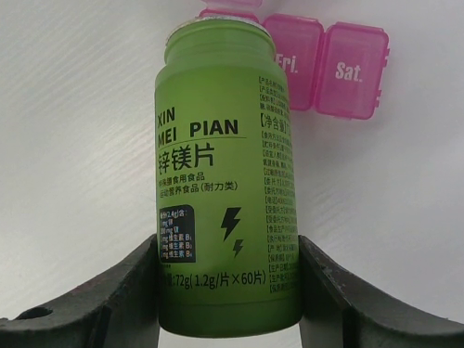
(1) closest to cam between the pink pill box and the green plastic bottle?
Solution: The green plastic bottle.
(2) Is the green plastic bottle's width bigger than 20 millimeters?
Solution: Yes.
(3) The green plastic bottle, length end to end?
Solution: 100 millimeters.
